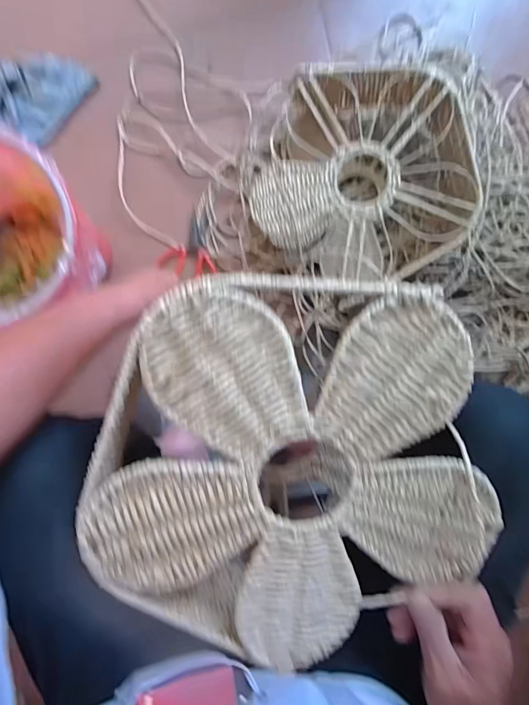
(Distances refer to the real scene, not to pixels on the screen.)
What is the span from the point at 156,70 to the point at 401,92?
433 millimetres

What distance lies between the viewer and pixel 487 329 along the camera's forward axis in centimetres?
73.9

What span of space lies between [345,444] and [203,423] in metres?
0.12

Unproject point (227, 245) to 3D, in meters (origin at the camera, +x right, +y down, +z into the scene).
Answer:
(-0.070, -0.206, 0.753)

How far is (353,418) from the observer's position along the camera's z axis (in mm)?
321

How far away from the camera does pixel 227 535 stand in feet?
1.08

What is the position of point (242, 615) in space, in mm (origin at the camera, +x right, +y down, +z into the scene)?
(-19, 228, 341)

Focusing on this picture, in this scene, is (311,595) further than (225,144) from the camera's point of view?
No

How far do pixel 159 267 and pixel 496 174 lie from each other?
0.63m

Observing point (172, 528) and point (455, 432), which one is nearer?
point (172, 528)

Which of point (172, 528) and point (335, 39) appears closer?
point (172, 528)

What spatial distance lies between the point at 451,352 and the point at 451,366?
1.1 cm

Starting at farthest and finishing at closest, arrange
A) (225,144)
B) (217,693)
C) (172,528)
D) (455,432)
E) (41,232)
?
(225,144) > (41,232) > (455,432) > (172,528) > (217,693)

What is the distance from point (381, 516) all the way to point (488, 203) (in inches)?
24.50

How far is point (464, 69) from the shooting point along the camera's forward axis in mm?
692

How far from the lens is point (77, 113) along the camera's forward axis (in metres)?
0.71

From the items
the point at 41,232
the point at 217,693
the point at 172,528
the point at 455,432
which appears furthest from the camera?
the point at 41,232

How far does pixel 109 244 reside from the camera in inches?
29.23

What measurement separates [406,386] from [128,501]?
0.24m

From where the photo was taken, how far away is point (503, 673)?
1.039ft

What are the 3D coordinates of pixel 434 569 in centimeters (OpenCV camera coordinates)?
(15.3, 19.4, 35.3)

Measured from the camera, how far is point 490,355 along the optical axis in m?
0.75

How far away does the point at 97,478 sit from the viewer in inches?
12.02
